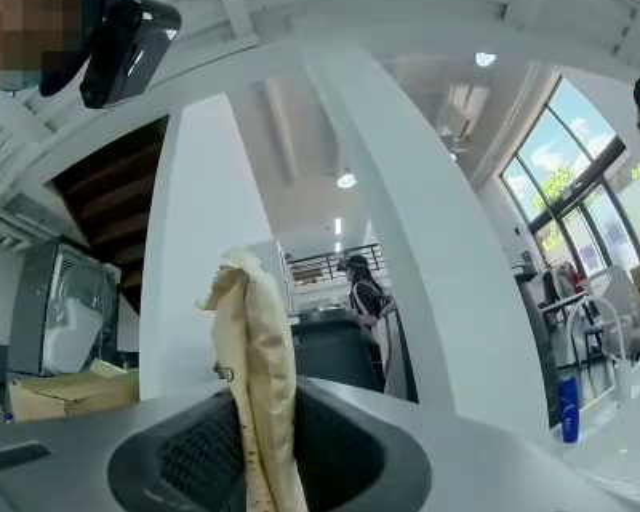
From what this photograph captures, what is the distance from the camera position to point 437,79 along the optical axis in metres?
3.737

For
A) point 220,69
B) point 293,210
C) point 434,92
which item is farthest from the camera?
point 293,210

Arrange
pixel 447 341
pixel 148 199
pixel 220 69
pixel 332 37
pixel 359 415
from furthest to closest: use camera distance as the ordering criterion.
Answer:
pixel 148 199 → pixel 220 69 → pixel 332 37 → pixel 447 341 → pixel 359 415

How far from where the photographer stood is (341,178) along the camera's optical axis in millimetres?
6043

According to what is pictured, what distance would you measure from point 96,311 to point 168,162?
109.1 centimetres

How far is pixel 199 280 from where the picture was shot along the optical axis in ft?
3.449

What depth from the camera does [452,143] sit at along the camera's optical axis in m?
5.280

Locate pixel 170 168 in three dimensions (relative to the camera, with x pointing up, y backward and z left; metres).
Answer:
(0.429, -0.978, 0.701)

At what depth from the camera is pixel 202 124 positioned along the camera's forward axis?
58.03 inches

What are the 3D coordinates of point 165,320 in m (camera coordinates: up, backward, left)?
(-0.235, -0.730, 0.542)

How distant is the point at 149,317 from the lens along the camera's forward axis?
70.1 cm

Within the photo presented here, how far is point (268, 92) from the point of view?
164.71 inches

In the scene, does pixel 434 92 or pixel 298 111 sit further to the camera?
pixel 298 111

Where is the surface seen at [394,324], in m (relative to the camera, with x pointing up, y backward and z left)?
(-0.284, -1.009, -0.319)

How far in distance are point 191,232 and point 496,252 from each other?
1167mm

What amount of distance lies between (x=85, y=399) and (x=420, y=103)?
570.8cm

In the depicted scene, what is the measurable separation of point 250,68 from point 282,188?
540.7 cm

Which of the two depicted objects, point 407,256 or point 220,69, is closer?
point 407,256

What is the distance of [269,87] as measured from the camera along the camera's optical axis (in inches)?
160.93

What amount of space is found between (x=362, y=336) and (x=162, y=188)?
1.048m

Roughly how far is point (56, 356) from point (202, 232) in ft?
3.602

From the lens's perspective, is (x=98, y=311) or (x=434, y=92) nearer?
(x=98, y=311)

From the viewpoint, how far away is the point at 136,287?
1.977 m
